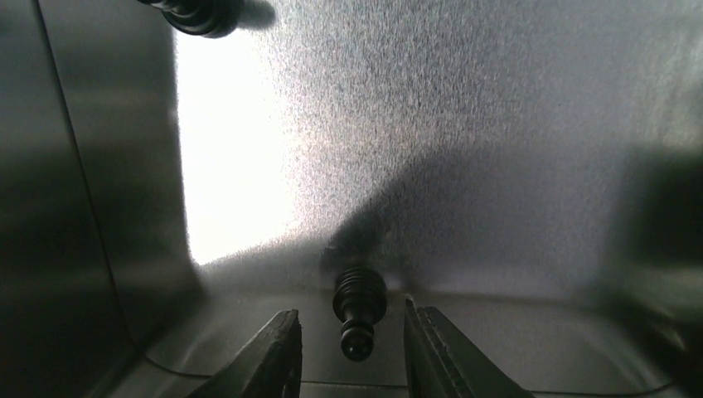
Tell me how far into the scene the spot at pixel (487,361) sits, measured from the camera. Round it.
~6cm
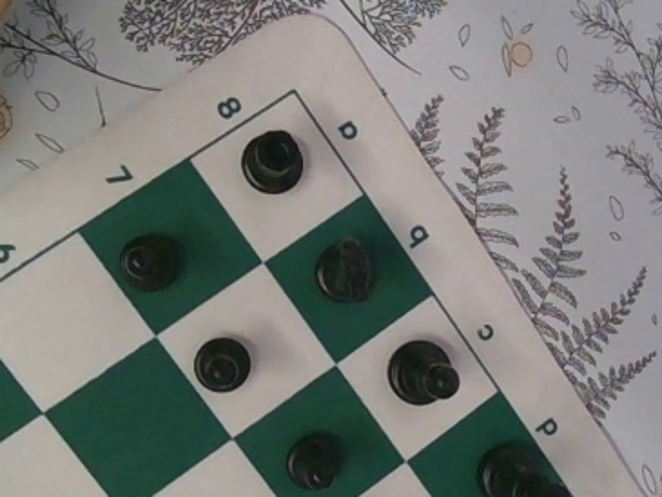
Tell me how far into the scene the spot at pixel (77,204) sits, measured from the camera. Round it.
~23cm
